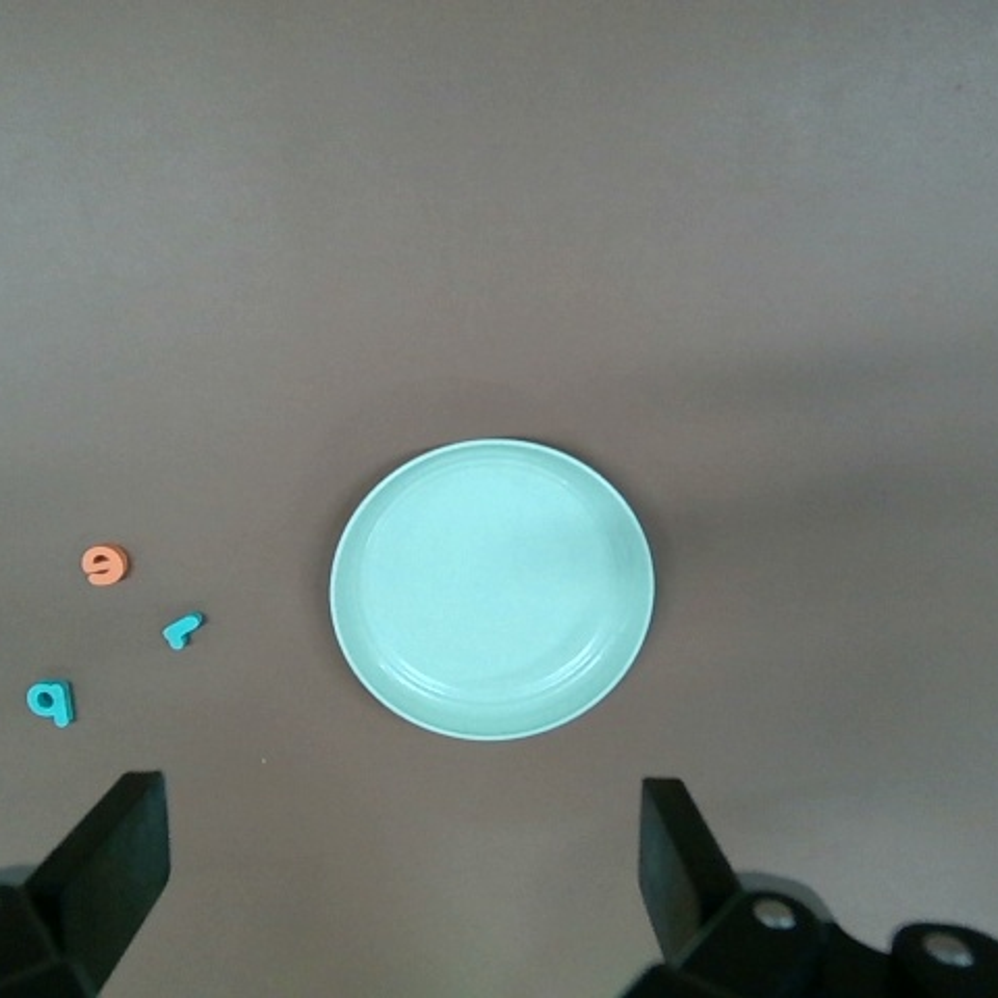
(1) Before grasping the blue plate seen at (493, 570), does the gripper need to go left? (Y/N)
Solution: N
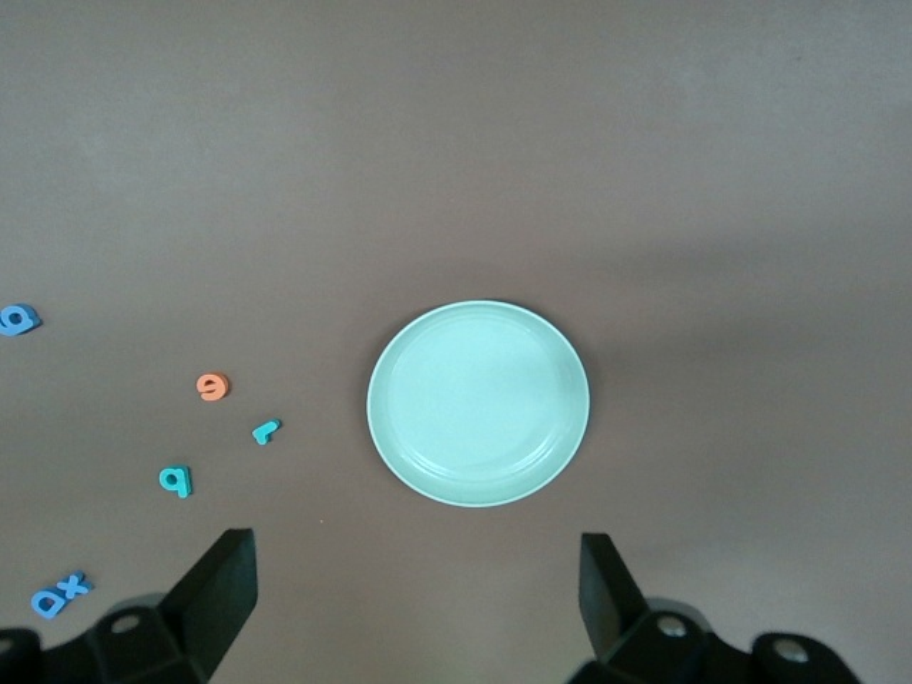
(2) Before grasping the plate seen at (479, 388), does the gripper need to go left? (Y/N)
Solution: N
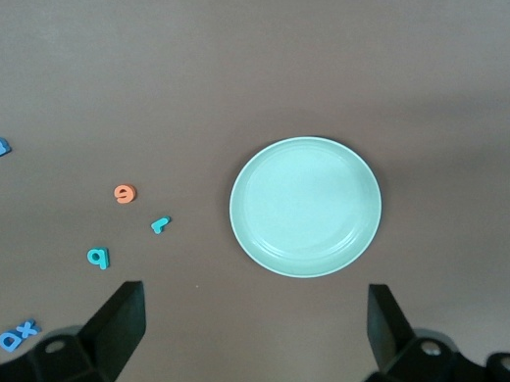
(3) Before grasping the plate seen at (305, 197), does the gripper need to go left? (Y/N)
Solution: N
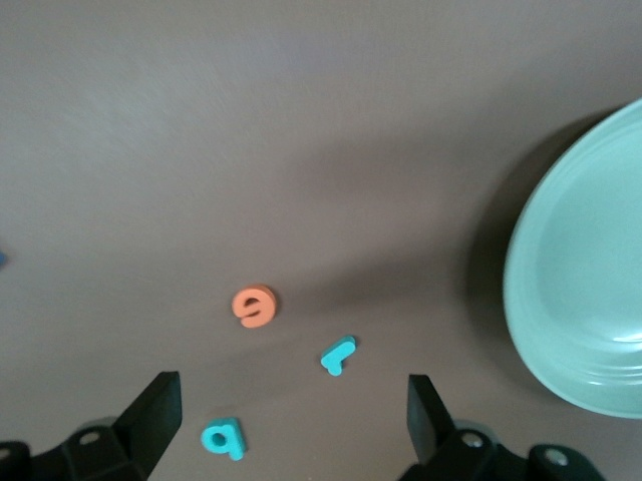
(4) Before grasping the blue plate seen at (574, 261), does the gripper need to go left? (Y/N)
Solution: N
